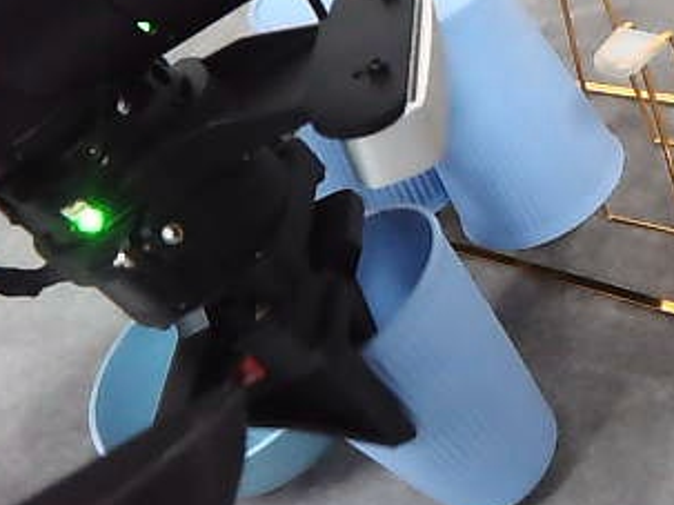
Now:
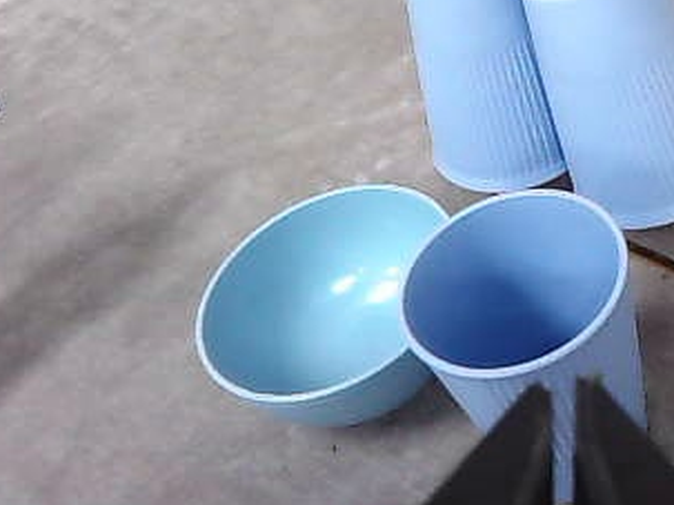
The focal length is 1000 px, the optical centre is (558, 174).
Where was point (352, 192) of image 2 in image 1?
hidden
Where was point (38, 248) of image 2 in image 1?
out of view
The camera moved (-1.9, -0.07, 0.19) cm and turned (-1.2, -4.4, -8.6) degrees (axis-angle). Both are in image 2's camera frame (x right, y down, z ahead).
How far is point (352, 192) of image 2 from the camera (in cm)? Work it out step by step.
Same point in image 1: hidden, so can't triangulate
Estimated depth: about 47.9 cm
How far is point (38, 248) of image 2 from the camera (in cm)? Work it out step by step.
Same point in image 1: out of view, so can't triangulate
Estimated depth: about 60.5 cm
